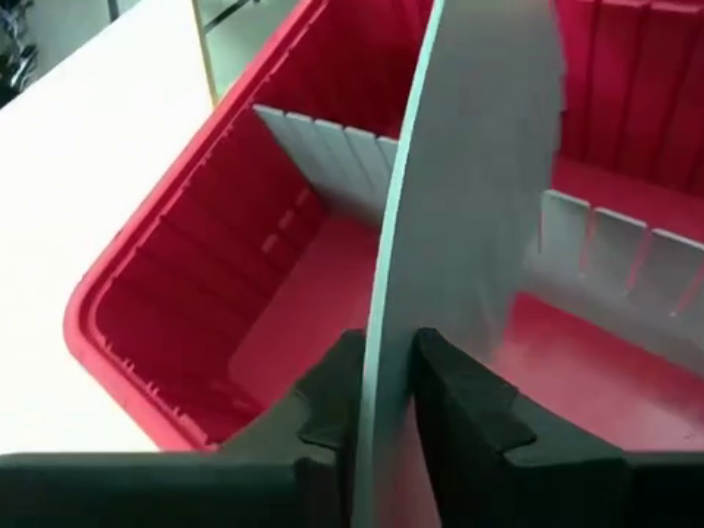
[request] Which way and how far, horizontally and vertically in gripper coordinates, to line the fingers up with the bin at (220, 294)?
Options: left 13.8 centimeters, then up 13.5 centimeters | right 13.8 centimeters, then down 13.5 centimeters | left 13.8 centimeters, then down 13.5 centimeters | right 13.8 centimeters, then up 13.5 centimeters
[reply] left 13.8 centimeters, then down 13.5 centimeters
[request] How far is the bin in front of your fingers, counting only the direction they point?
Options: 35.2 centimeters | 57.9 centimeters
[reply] 35.2 centimeters
